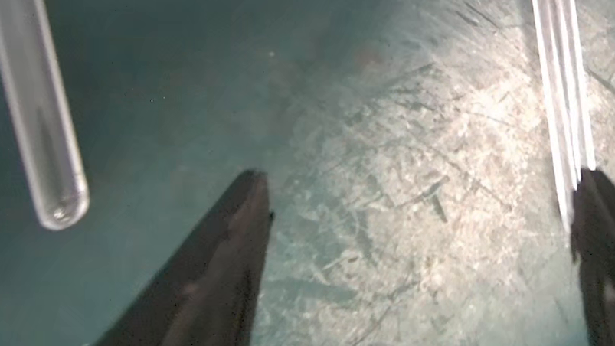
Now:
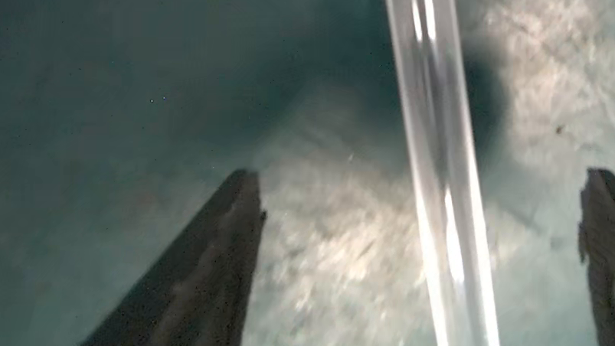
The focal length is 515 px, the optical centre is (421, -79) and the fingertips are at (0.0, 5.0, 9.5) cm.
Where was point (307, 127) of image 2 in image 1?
[468, 14]
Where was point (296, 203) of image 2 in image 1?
[460, 64]
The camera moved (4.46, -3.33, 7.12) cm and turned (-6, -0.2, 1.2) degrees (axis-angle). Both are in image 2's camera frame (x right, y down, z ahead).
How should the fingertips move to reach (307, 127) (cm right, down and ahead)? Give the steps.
Same point in image 1: (468, 14)
Lens distortion: small
Corrected for the turn = (468, 14) rotated by (6, 0.2, -1.2) degrees = (471, -42)
Disparity in y = -42 − 127 = -169 px
Pixels from centre = -42 − (-79) = 37 px
Depth = (focal length × move down − pixels from centre × move ahead) ÷ disparity = (515 × (-3.33) − 37 × 7.12) ÷ (-169) = (-1714.95 − 263.44) ÷ (-169) = -1978.39 ÷ (-169) = 11.7 cm
Right of the camera ≈ -2.6 cm
Down from the camera ≈ 4.4 cm
From the fingertips = (right, down, depth) − fingertips = (-2.6, 4.4, 11.7) − (0.0, 5.0, 9.5) = (-2.6, -0.6, 2.2) cm
If I closed now, would that point be between the fingertips? no
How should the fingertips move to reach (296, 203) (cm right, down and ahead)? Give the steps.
Same point in image 1: (460, 64)
Lens distortion: small
Corrected for the turn = (460, 64) rotated by (6, 0.2, -1.2) degrees = (463, 7)
Disparity in y = 7 − 203 = -196 px
Pixels from centre = 7 − (-79) = 86 px
Depth = (focal length × move down − pixels from centre × move ahead) ÷ disparity = (515 × (-3.33) − 86 × 7.12) ÷ (-196) = (-1714.95 − 612.32) ÷ (-196) = -2327.27 ÷ (-196) = 11.9 cm
Right of the camera ≈ -2.9 cm
Down from the camera ≈ 6.2 cm
From the fingertips = (right, down, depth) − fingertips = (-2.9, 6.2, 11.9) − (0.0, 5.0, 9.5) = (-2.9, 1.2, 2.4) cm
If I closed now, would that point be between the fingertips? no
